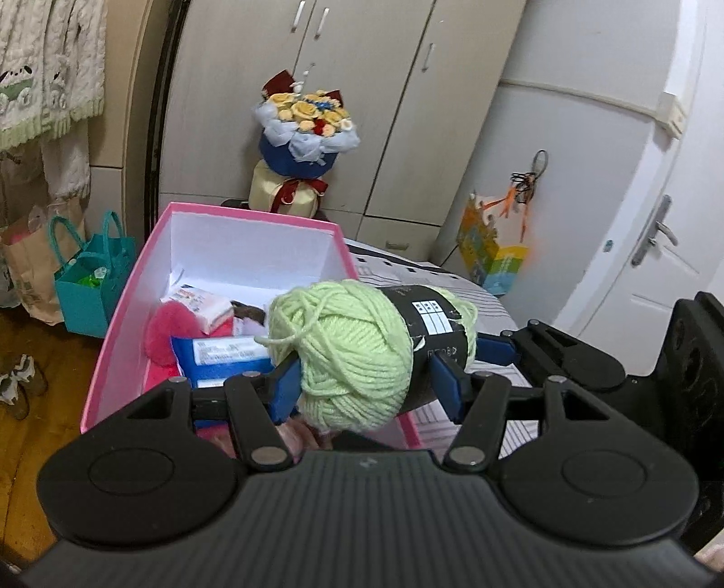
Are the camera and the spot at <628, 396> separated by more than 26 centimetres?

No.

How far is the spot at <435, 221> from where the picture was taken?

133.8 centimetres.

Work out how far the spot at <297, 202> is from the camera's viewpoint.

86.9 centimetres.

The spot at <282, 230> or the spot at <608, 468>, farther from camera?

The spot at <282, 230>.

